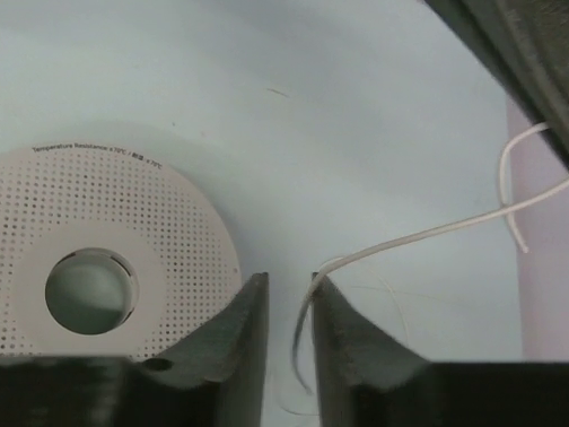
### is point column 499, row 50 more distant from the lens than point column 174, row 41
No

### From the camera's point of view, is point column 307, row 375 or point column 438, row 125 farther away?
Of point column 438, row 125 and point column 307, row 375, the camera is farther from point column 438, row 125.

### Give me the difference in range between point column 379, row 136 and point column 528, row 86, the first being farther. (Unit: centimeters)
The camera's distance to point column 379, row 136 is greater than its distance to point column 528, row 86 by 43.0 cm.

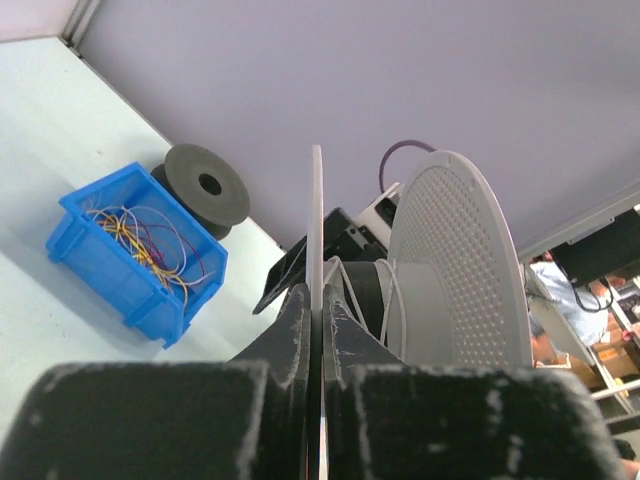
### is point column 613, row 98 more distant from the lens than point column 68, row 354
Yes

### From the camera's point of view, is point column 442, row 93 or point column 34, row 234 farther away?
Of point column 34, row 234 and point column 442, row 93, the camera is farther from point column 442, row 93.

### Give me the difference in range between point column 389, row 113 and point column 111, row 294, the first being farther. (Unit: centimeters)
The camera's distance to point column 389, row 113 is greater than its distance to point column 111, row 294 by 25.5 cm.

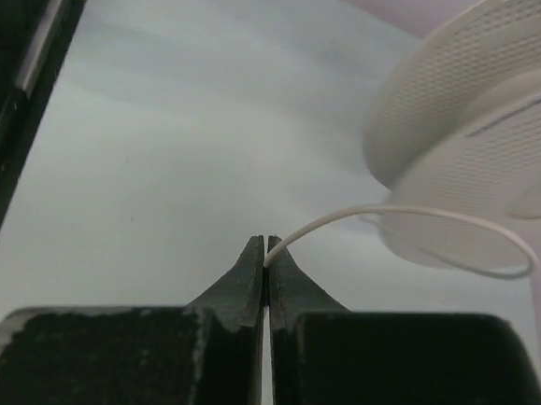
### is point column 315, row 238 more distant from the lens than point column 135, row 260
Yes

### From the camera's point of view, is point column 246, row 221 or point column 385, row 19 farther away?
Of point column 385, row 19 and point column 246, row 221, the camera is farther from point column 385, row 19.

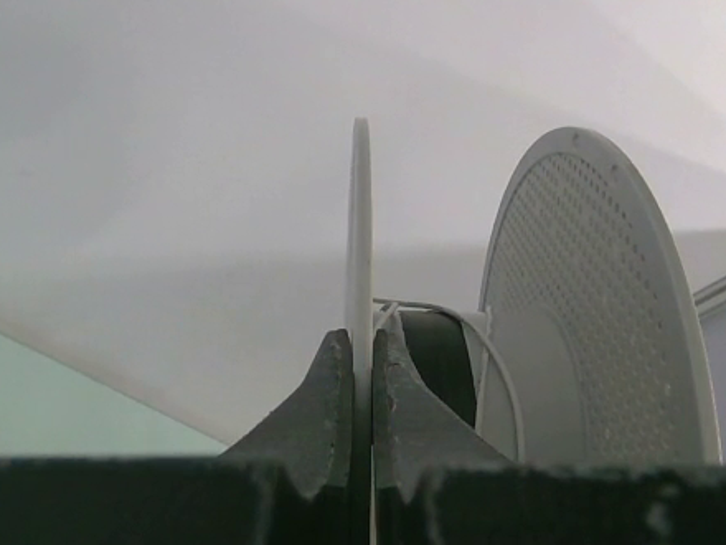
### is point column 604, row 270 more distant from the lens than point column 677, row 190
No

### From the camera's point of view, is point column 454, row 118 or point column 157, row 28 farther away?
Of point column 157, row 28 and point column 454, row 118, the camera is farther from point column 454, row 118.

